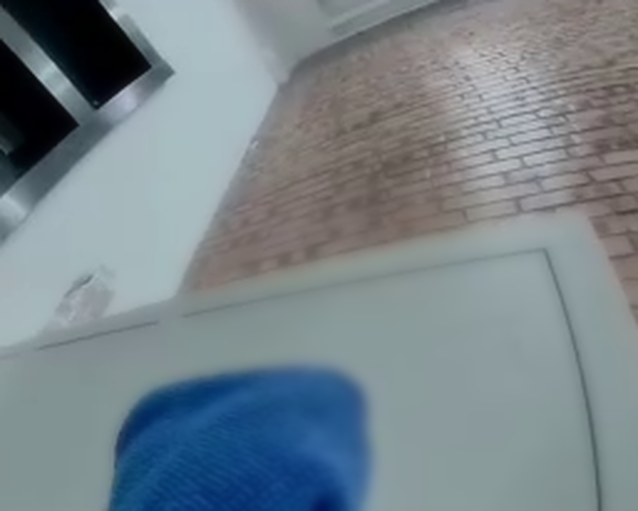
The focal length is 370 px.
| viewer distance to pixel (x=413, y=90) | 68.2 inches. |
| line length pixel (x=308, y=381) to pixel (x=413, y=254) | 6.9 inches. |
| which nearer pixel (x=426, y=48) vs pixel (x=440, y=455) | Pixel (x=440, y=455). |
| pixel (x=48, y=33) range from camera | 44.9 inches. |
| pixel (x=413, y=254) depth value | 9.9 inches. |
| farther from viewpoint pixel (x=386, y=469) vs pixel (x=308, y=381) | Pixel (x=386, y=469). |
